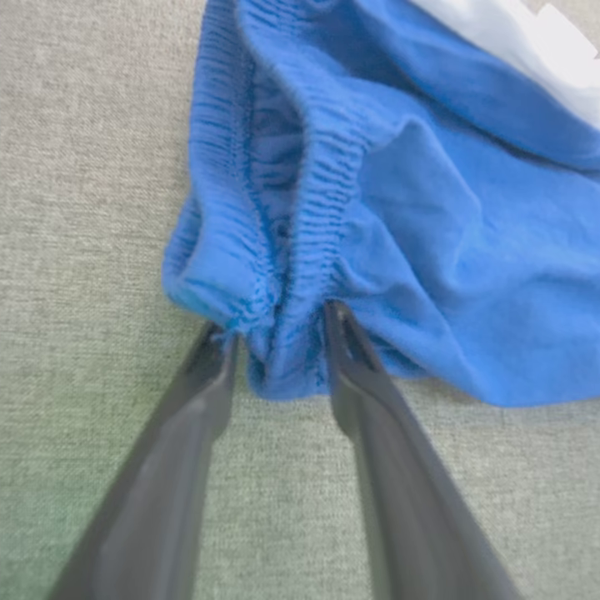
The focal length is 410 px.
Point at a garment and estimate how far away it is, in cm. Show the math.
Position in the image: (557, 257)
Opposite edges: (479, 398), (489, 54)
Apparent size = sqrt((489 - 479)^2 + (398 - 54)^2) = 344 px
Physical size ≈ 10.7 cm
Distance from the camera = focal length * physical size / apparent size = 410 * 10.7 / 344 = 12.8 cm
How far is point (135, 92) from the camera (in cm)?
13.1
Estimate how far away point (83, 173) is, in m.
0.12
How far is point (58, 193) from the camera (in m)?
0.12
